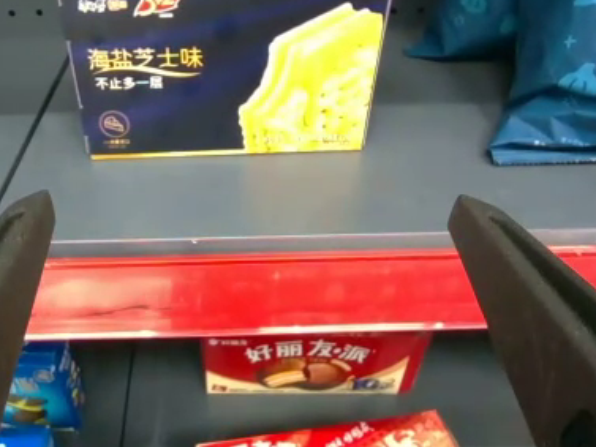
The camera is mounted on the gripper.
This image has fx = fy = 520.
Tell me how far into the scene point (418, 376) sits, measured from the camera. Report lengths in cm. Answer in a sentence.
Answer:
The depth of point (418, 376) is 68.6 centimeters.
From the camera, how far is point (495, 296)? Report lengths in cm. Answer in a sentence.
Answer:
Point (495, 296) is at a depth of 11.3 centimeters.
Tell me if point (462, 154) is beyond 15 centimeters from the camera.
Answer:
yes
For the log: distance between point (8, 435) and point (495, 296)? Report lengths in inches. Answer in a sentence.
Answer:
Measured point to point, point (8, 435) and point (495, 296) are 18.8 inches apart.
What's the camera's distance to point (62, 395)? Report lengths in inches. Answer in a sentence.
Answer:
Looking through the camera, point (62, 395) is about 20.8 inches away.
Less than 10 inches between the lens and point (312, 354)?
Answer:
no
